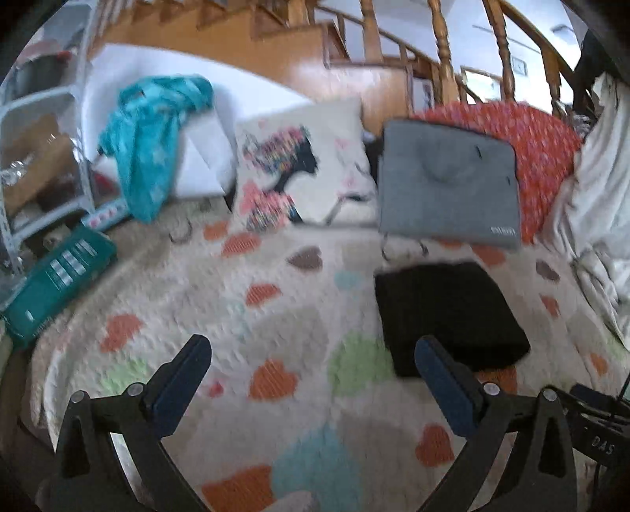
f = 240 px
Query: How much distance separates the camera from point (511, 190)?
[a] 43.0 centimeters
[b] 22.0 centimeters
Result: a
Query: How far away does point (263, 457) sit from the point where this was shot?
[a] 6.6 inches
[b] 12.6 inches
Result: a
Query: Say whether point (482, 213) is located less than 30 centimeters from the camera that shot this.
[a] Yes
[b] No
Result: b
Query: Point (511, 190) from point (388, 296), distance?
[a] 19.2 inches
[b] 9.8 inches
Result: a
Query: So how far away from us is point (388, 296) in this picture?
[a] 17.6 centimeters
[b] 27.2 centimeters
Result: b
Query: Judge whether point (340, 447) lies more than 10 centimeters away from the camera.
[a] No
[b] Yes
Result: b
